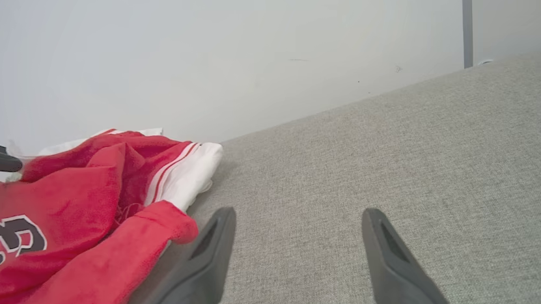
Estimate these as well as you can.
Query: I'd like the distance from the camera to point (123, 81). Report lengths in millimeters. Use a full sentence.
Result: Measured from the camera, point (123, 81) is 542 millimeters away.
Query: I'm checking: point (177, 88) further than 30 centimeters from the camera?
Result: Yes
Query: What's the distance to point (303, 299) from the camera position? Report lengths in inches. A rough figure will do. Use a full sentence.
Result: Point (303, 299) has a depth from the camera of 7 inches.
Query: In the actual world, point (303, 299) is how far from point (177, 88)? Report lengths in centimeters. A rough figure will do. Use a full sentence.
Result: The distance separating point (303, 299) and point (177, 88) is roughly 45 centimeters.
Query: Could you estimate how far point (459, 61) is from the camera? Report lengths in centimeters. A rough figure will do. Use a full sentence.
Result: In camera coordinates, point (459, 61) has a depth of 49 centimeters.
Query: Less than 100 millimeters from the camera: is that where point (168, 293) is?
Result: Yes
